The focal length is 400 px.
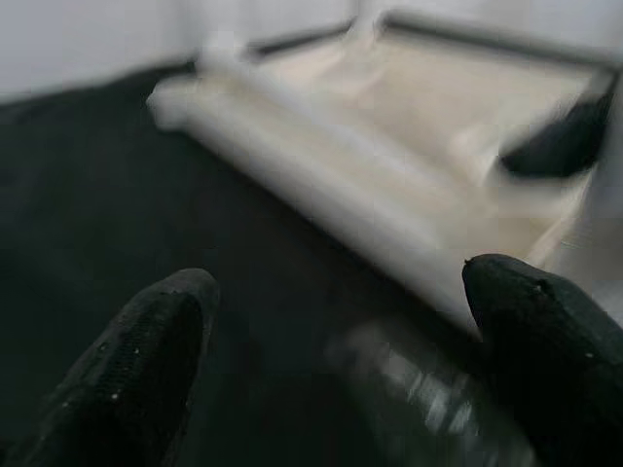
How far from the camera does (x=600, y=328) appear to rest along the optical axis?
0.205 feet

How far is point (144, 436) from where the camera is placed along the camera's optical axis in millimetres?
62

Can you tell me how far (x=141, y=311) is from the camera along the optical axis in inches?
2.85

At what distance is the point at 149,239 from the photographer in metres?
0.31

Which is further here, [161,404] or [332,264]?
[332,264]

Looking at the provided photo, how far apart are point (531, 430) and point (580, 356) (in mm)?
20

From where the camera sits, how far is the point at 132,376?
60mm

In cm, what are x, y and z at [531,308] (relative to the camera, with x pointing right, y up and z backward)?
(3.9, -1.4, -7.1)

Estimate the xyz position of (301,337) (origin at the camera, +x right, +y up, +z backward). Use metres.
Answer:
(-0.008, -0.060, -0.230)

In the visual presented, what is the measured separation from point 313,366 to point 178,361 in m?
0.15

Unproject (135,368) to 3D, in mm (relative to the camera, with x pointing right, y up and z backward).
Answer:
(-28, -21, -61)

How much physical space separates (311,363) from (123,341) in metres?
0.16

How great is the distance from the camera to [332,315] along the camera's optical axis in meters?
0.24

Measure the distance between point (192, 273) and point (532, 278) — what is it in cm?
7.4

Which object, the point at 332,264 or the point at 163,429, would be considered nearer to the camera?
the point at 163,429

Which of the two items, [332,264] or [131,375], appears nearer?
[131,375]

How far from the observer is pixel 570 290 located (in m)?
0.07

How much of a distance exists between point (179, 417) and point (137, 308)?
0.02 m

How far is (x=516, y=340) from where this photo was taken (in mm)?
75

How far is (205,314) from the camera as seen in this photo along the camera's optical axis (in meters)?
0.09

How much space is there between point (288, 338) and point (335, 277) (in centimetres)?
5.2
